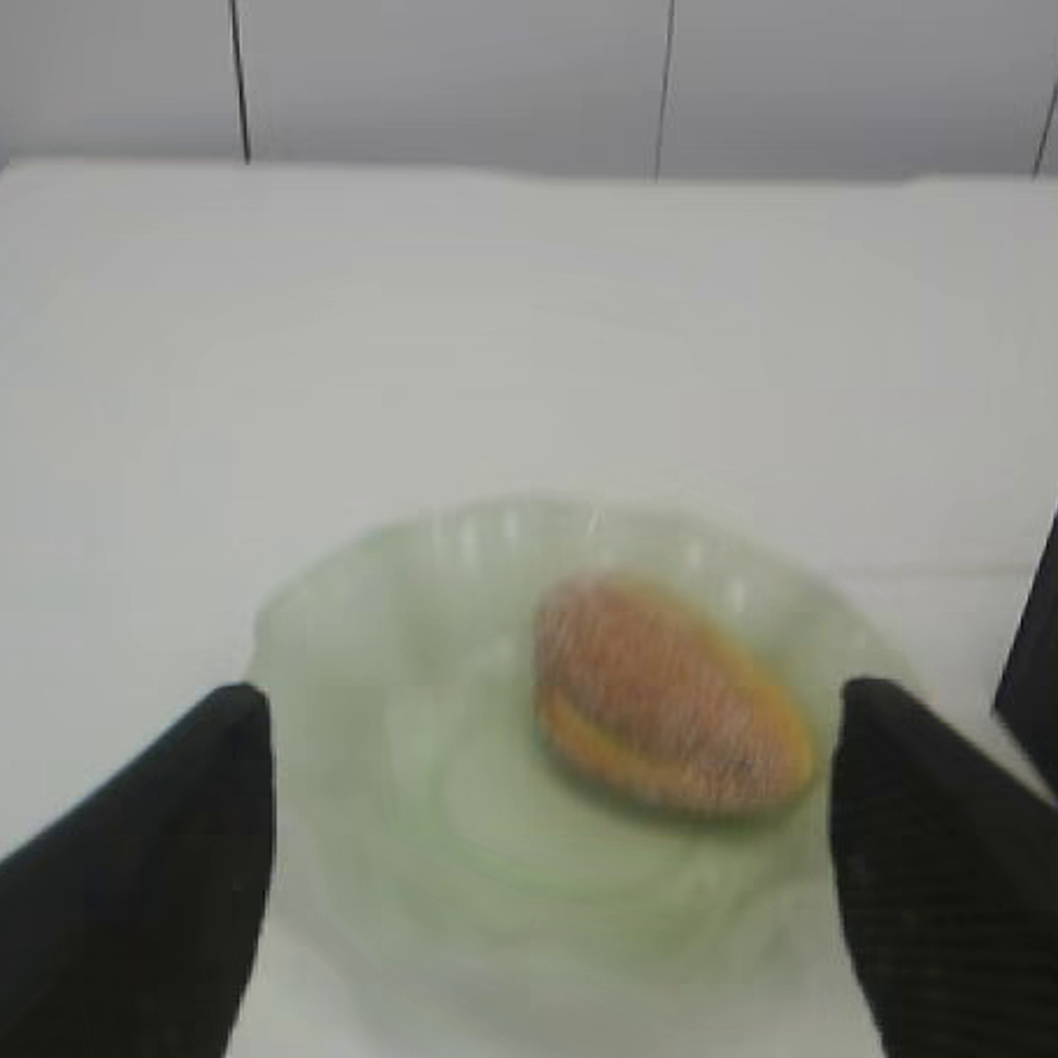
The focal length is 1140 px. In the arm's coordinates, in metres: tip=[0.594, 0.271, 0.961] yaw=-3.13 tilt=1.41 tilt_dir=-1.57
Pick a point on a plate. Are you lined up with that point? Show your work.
Plate: at (394, 756)
Going straight down, the gripper lands: below the picture
Gap right in the picture ≈ -0.035 m
Gap up in the picture ≈ 0.197 m
Picture right, in the arm's axes = (cos(yaw), sin(yaw)) = (cos(-3.13), sin(-3.13)) = (-1.000, -0.012)
Picture up, in the arm's axes = (-sin(yaw), cos(yaw)) = (0.012, -1.000)
Move = gap right × picture right + gap up × picture up = -0.035 × (-1.000, -0.012) + 0.197 × (0.012, -1.000) = (0.037, -0.197) m
New position = tip + move = (0.594, 0.271) + (0.037, -0.197) = (0.631, 0.074) m
Distance to move = √(0.037² + (-0.197)²) = 0.200 m
Lined up (within 0.02 m)? 0.200 ≥ 0.02, so no
